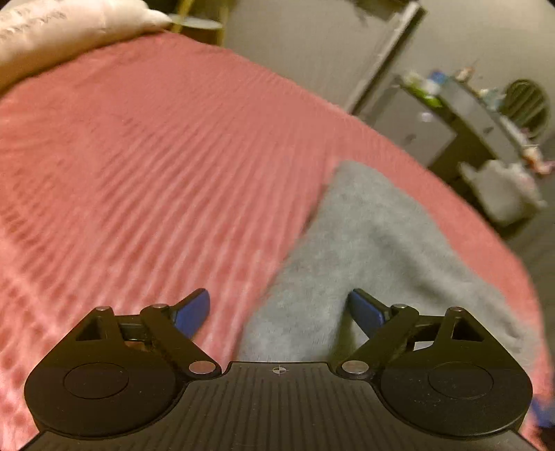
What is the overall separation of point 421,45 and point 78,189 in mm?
1874

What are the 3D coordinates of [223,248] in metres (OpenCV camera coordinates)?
(-0.040, 0.015, 0.190)

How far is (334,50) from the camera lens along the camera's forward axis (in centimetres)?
150.0

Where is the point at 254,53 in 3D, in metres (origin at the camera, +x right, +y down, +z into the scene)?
(-0.186, -1.362, 1.690)

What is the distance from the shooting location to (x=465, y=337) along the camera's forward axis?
0.070 m

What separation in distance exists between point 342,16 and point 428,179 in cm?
160.0

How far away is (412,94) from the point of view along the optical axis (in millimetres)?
1118

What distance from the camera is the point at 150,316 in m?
0.084

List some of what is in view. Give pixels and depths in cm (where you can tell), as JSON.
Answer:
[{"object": "grey cabinet", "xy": [412, 129], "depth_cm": 123.0}, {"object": "white bag", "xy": [503, 195]}, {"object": "cluttered shelf", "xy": [478, 101], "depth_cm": 96.4}, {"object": "white pillow", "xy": [51, 32]}, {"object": "pink ribbed bedspread", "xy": [139, 167], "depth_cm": 18.7}]

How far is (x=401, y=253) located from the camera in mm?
204

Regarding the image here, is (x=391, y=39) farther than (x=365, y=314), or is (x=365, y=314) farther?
(x=391, y=39)

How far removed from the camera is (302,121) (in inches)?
14.74

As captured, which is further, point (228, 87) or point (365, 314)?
point (228, 87)

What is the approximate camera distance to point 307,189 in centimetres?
27.8

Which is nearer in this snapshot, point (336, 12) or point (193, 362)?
point (193, 362)

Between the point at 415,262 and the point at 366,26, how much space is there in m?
1.842

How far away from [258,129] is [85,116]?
0.210 meters

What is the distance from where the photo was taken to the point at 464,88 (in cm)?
101.4
